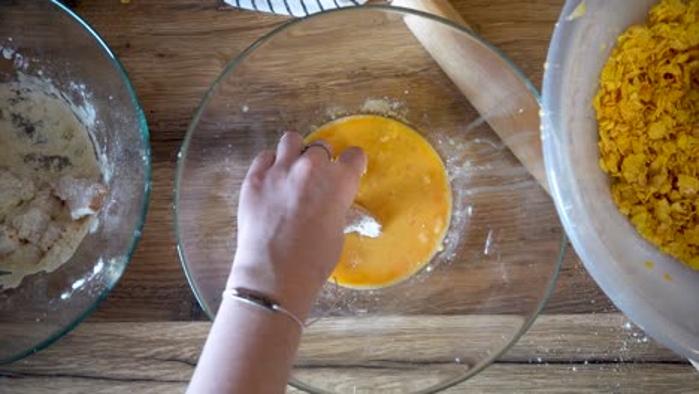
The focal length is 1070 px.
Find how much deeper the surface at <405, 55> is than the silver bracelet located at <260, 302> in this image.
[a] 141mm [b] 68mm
[a] 141mm
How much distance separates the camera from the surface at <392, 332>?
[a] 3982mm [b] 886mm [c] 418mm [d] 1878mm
[b] 886mm
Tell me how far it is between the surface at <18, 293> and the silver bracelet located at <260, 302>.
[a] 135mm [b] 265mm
[b] 265mm
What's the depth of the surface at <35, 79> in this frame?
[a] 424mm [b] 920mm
[b] 920mm
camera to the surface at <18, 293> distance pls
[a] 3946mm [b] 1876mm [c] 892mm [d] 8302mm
[c] 892mm
